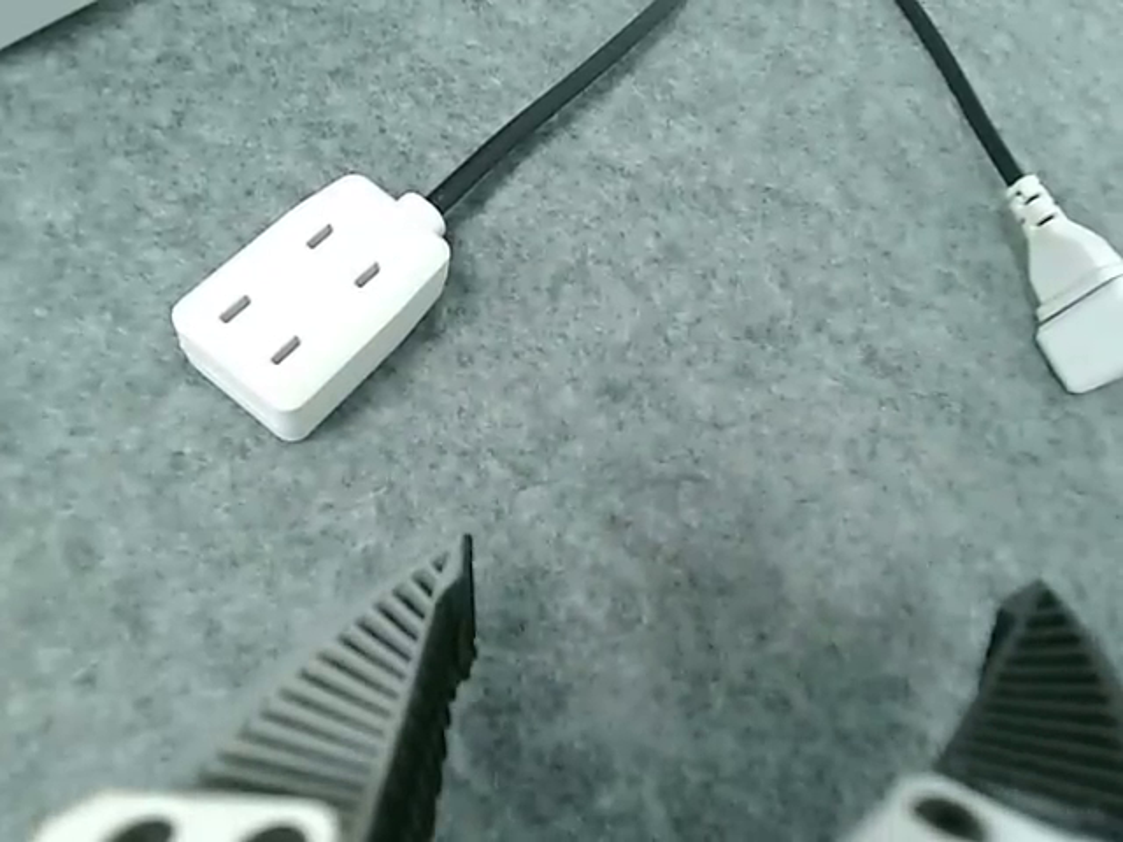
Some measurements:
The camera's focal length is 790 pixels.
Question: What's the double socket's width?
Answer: I'd put it at 0.028 m.

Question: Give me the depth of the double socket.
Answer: 0.130 m or so.

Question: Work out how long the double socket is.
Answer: close to 0.047 m

